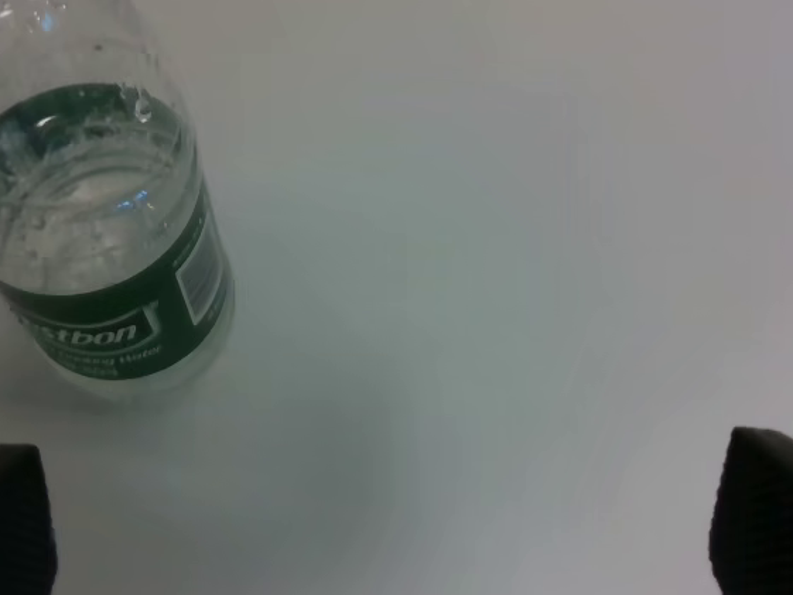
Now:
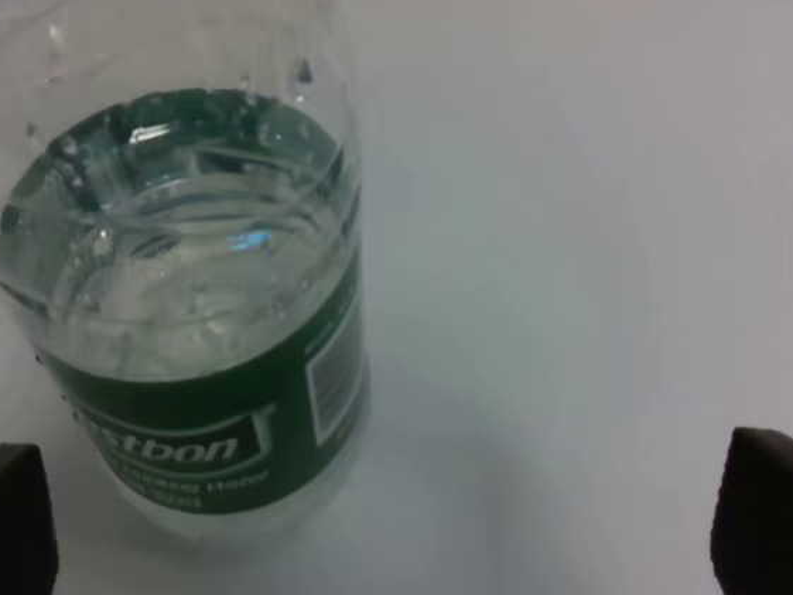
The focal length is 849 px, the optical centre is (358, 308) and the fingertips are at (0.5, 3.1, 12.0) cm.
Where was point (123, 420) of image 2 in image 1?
[53, 320]
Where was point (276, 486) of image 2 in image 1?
[168, 356]
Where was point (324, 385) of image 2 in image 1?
[191, 284]
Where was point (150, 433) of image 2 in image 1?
[74, 327]
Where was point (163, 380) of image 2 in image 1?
[80, 293]
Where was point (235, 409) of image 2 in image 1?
[131, 306]
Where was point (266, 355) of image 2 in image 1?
[146, 270]
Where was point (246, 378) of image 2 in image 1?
[135, 285]
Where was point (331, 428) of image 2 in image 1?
[202, 313]
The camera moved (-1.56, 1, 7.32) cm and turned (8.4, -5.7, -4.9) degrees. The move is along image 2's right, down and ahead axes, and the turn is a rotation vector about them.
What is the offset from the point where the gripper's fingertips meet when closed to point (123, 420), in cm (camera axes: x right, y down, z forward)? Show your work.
Match in image 1: (53, 320)
Lens distortion: small, but the shift is too small to rely on once the turn is undone
Depth ≈ 13.4 cm
Right of the camera = (x - centre x) × depth / focal length = (123 - 358) × 13.4 / 849 = -3.7 cm
Down from the camera = (y - centre y) × depth / focal length = (420 - 308) × 13.4 / 849 = 1.8 cm
Offset = (right, down, depth) - fingertips = (-3.7, 1.8, 13.4) - (0.5, 3.1, 12.0) = (-4.2, -1.3, 1.4) cm
If I closed now, would that point be between the fingertips? no
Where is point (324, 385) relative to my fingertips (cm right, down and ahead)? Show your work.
Match in image 1: (191, 284)
Lens distortion: small
Corrected for the turn = (191, 284) rotated by (-8.4, 5.7, 4.9) degrees = (274, 398)
Shift in x = 274 - 324 = -50 px
Pixels from centre = 274 - 358 = -84 px
Depth = (focal length × move right - pixels from centre × move ahead) / shift = (849 × (-1.56) - (-84) × 7.32) / (-50) = (-1324.44 - (-614.88)) / (-50) = -709.56 / (-50) = 14.2 cm
Right of the camera = (x - centre x) × depth / focal length = (324 - 358) × 14.2 / 849 = -0.6 cm
Down from the camera = (y - centre y) × depth / focal length = (385 - 308) × 14.2 / 849 = 1.3 cm
Offset = (right, down, depth) - fingertips = (-0.6, 1.3, 14.2) - (0.5, 3.1, 12.0) = (-1.1, -1.8, 2.2) cm
If I closed now, would that point be between the fingertips? no
